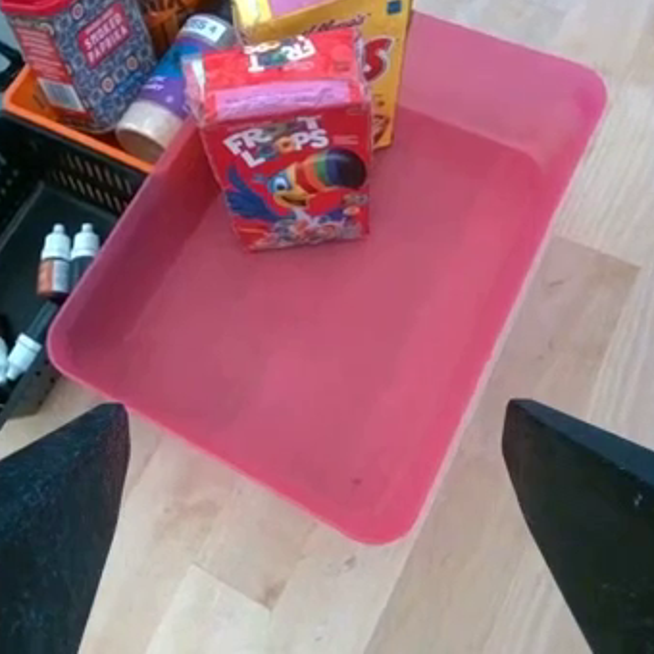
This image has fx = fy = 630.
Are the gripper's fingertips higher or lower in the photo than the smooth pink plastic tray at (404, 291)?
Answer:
lower
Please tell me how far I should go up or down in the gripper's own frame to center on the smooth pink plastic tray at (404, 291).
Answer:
down 0.052 metres
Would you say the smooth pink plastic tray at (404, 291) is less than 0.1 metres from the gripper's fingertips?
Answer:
nope
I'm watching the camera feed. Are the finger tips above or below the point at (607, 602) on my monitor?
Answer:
above
